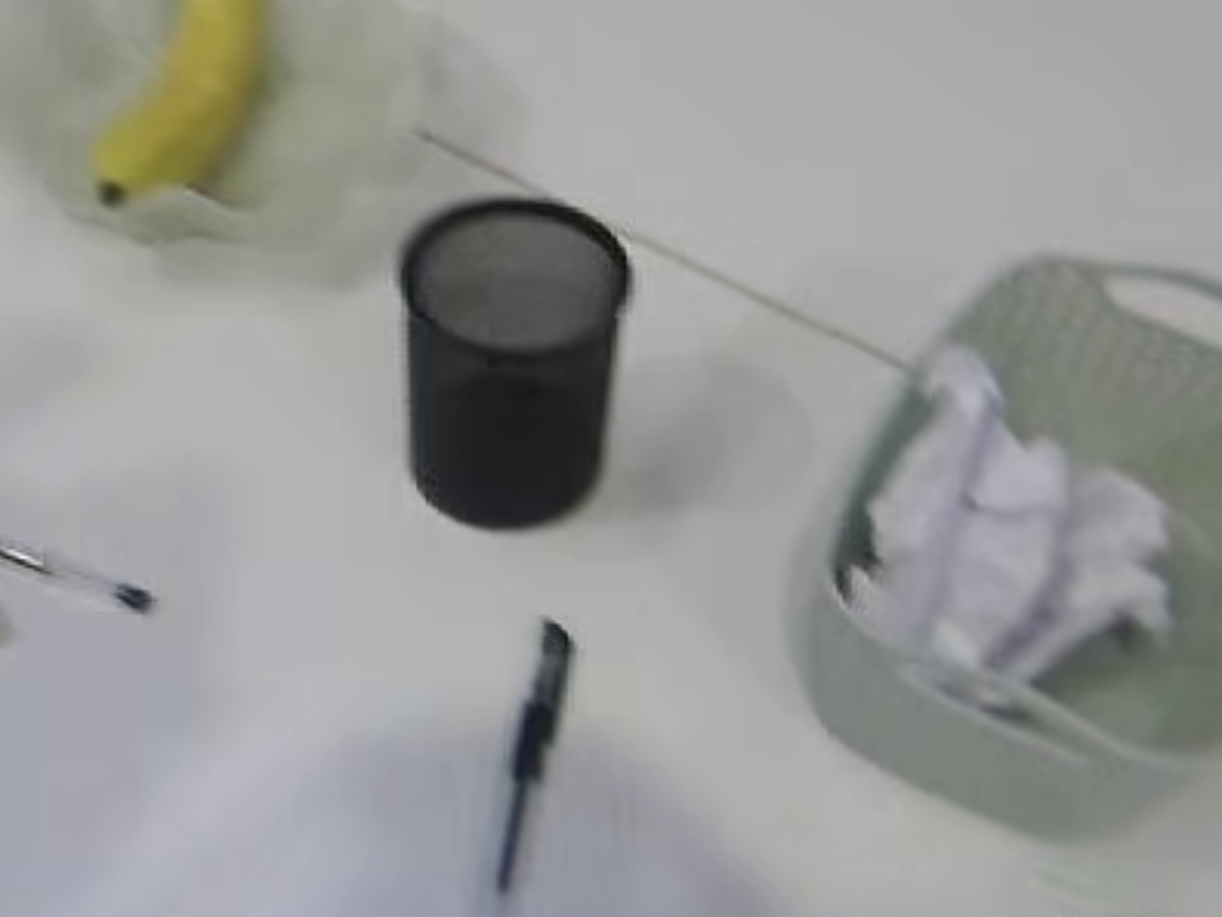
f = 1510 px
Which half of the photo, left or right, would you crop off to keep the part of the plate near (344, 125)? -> right
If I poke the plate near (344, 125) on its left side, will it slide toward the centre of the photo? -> yes
